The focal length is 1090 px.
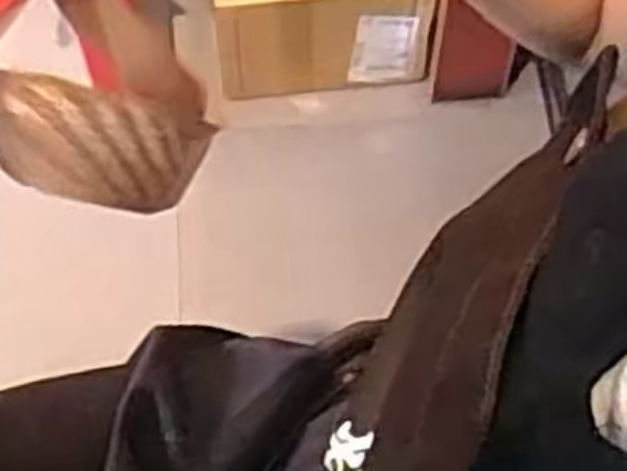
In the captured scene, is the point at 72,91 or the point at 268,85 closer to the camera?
the point at 72,91

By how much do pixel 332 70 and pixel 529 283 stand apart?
1.165 m

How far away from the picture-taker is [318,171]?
1374mm

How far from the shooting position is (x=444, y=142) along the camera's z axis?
1.403 metres

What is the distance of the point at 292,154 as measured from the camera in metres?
1.379

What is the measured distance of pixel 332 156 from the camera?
1.386 m

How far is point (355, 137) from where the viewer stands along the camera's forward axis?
4.595 feet

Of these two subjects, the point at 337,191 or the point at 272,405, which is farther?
the point at 337,191

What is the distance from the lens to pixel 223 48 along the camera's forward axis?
1.332 meters

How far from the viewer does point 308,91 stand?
1.438 m

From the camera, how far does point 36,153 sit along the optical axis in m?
0.177

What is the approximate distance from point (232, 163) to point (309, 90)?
0.163 m

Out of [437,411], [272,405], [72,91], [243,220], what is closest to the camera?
[72,91]

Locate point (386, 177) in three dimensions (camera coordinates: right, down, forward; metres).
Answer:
(0.091, -0.073, 1.382)

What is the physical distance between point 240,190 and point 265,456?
0.834m

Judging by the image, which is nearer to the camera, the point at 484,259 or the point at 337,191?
the point at 484,259

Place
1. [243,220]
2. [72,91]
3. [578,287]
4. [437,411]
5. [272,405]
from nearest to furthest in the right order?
[72,91] < [578,287] < [437,411] < [272,405] < [243,220]

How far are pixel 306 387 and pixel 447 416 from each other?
267 millimetres

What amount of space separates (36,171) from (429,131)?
49.35 inches

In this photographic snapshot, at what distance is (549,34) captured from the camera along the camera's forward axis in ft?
1.653

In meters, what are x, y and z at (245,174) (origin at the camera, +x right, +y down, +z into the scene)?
(-0.085, -0.076, 1.354)

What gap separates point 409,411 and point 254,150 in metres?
1.065

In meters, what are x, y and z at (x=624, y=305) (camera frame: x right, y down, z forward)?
(0.075, 0.017, 0.271)
